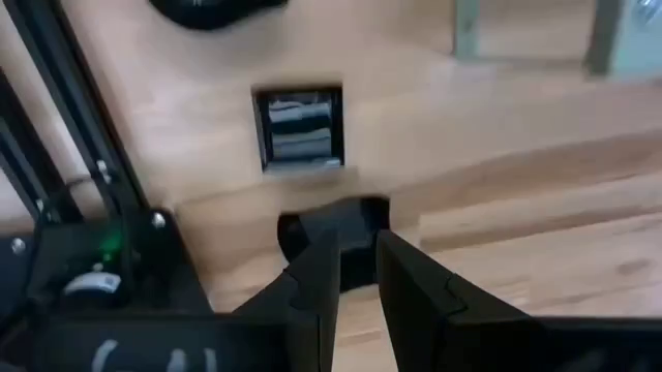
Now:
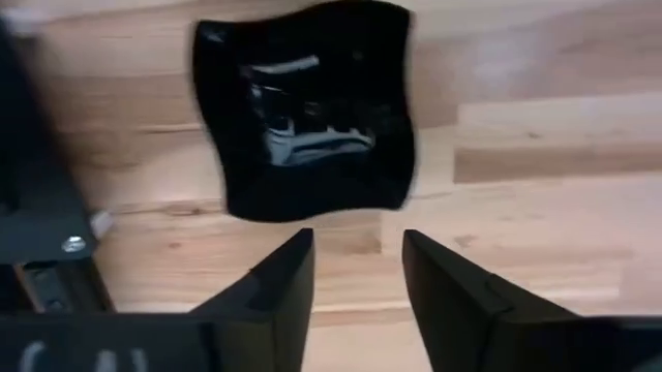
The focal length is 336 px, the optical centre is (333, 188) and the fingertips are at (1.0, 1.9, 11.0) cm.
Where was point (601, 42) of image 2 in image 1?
[490, 178]
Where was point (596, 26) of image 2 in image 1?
[486, 171]
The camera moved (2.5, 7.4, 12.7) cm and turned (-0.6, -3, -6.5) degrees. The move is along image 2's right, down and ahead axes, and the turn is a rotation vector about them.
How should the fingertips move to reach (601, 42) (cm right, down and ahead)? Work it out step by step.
Match in image 1: (490, 178)
Lens distortion: small
Without the rotation = (490, 178) rotated by (0.6, 3, 6.5) degrees = (512, 194)
Shift in y = 194 - 42 = 152 px
Pixels from centre = 194 - 188 = 6 px
Depth = (focal length * move down - pixels from centre * move ahead) / shift = (336 * 7.4 - 6 * 12.7) / 152 = (2486.4 - 76.2) / 152 = 2410.2 / 152 = 15.9 cm
Right of the camera ~ 12.9 cm
Down from the camera ~ -7.0 cm
From the fingertips = (right, down, depth) - fingertips = (12.9, -7.0, 15.9) - (1.0, 1.9, 11.0) = (11.9, -8.9, 4.9) cm
If I closed now, would that point be between the fingertips? no
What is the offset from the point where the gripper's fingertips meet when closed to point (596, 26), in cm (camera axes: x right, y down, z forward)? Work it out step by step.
Match in image 1: (486, 171)
Lens distortion: small
Without the rotation = (486, 171) rotated by (0.6, 3, 6.5) degrees = (509, 186)
Shift in y = 186 - 26 = 160 px
Pixels from centre = 186 - 188 = -2 px
Depth = (focal length * move down - pixels from centre * move ahead) / shift = (336 * 7.4 - (-2) * 12.7) / 160 = (2486.4 - (-25.4)) / 160 = 2511.8 / 160 = 15.7 cm
Right of the camera ~ 12.4 cm
Down from the camera ~ -7.8 cm
From the fingertips = (right, down, depth) - fingertips = (12.4, -7.8, 15.7) - (1.0, 1.9, 11.0) = (11.4, -9.7, 4.7) cm
If I closed now, would that point be between the fingertips? no
